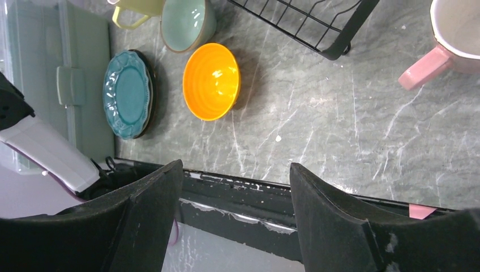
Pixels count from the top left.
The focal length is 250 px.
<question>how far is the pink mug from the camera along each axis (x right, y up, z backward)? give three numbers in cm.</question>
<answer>(15.9, 6.0, -18.4)</answer>
